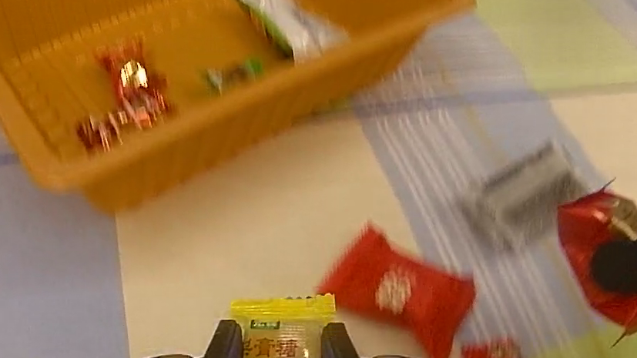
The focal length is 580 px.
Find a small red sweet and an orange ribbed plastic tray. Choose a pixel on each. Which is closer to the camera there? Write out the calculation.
Small red sweet: at (377, 282), depth: about 25.3 cm
Orange ribbed plastic tray: at (31, 21), depth: about 34.6 cm
Comparison: 25.3 < 34.6
Answer: small red sweet
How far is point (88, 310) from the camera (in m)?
0.250
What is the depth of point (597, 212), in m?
0.185
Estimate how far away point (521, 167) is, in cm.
30.3
